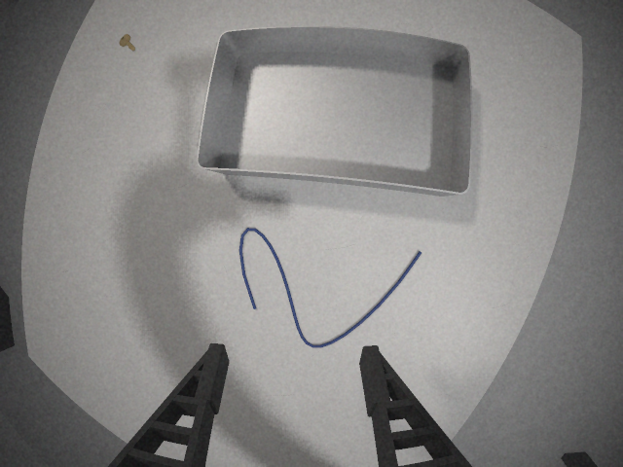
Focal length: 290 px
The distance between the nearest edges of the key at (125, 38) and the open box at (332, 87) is 17 centimetres.
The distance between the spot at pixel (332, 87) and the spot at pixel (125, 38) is 31 centimetres.
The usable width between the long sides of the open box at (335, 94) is 14 centimetres.
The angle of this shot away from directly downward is 9 degrees.
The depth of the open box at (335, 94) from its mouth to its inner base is 5 centimetres.
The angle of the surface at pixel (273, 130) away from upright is 90 degrees.
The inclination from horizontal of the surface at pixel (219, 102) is 90 degrees.
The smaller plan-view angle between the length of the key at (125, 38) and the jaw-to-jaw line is 54 degrees.
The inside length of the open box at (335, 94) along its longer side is 23 centimetres.
